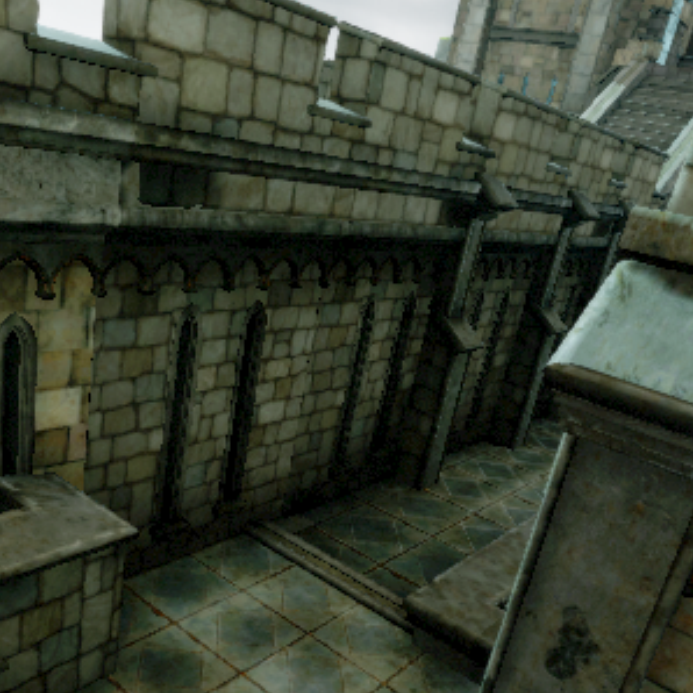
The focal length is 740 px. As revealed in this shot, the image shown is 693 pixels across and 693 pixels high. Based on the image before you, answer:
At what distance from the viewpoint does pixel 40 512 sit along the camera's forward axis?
5.93 meters

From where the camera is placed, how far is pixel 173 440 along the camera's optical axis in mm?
8114

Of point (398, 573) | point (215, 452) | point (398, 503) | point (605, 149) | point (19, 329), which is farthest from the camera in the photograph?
point (605, 149)

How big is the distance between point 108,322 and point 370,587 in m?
4.33

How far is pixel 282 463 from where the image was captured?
31.7 feet

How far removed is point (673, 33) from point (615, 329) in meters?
25.6

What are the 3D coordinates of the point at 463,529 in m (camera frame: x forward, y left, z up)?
(10.87, -1.75, -2.76)

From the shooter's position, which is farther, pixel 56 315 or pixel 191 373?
pixel 191 373

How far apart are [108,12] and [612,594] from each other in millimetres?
5854

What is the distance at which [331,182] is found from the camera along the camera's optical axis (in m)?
8.33

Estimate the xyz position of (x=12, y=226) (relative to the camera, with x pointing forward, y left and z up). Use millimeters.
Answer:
(5748, 2520, 866)

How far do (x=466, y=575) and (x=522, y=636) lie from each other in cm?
508

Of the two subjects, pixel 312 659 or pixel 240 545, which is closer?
pixel 312 659

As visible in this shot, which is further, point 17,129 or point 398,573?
point 398,573

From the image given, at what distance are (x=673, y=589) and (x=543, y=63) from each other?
83.6 feet

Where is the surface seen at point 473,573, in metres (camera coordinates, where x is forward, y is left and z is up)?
(8.32, -1.46, -2.64)

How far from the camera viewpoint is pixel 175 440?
8091mm

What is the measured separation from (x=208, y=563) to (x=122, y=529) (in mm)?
2665

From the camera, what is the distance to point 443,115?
32.1ft

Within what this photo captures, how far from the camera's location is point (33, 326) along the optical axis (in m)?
6.31

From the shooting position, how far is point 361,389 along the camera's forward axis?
1065 centimetres

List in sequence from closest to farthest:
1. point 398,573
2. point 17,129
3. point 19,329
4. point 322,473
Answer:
point 17,129 < point 19,329 < point 398,573 < point 322,473

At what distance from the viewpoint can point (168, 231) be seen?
6.93m
